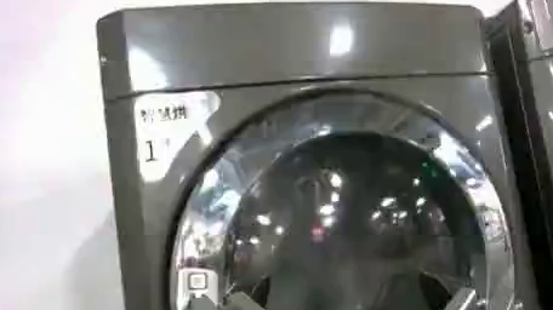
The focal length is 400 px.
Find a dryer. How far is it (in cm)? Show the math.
Location: (323, 246)
Edges: (117, 221), (514, 197)
Apparent size = sqrt((514 - 117)^2 + (221 - 197)^2) = 398 px
Physical size ≈ 62.9 cm
Depth = focal length * physical size / apparent size = 400 * 62.9 / 398 = 63.2 cm
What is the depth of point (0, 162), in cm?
112.9
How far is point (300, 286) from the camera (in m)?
0.609
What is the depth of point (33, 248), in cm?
112.0
